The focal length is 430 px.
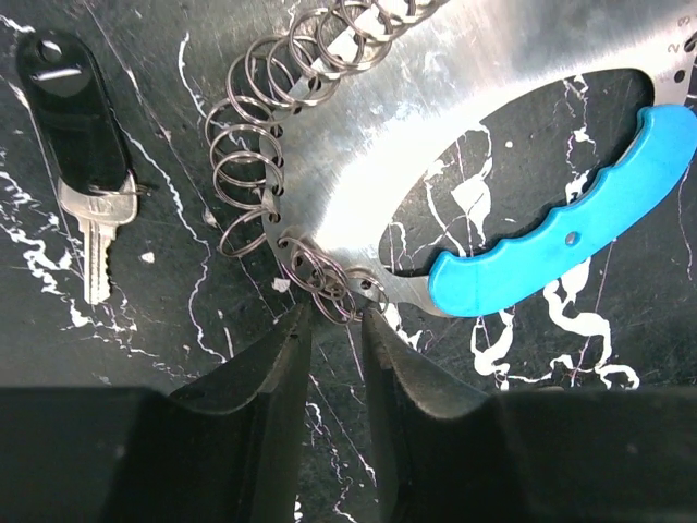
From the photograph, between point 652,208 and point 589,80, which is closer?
point 589,80

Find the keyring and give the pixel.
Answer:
[359,153]

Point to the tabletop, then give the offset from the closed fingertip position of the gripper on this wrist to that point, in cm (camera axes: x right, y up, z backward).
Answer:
(131, 327), offset (-7.9, -0.6, -1.4)

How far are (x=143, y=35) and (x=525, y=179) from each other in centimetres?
13.9

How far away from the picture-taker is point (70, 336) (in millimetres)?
161

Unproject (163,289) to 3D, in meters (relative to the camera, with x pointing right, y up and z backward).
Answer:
(-0.066, -0.009, -0.159)

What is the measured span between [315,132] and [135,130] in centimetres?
5.8

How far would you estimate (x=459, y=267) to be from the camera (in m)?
0.166

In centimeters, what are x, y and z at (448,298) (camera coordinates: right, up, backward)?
(4.3, -1.3, -17.0)

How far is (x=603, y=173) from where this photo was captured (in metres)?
0.160

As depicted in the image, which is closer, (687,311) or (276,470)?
(276,470)

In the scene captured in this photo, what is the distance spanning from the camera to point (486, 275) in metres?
0.169

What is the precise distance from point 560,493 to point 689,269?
0.700 feet

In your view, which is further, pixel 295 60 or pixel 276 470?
pixel 295 60

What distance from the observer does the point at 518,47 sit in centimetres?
14.1

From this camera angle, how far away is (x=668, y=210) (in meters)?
0.175

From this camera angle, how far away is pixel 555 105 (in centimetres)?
15.2

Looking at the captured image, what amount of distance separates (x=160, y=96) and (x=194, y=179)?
2.7 centimetres

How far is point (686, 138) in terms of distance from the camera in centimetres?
15.7
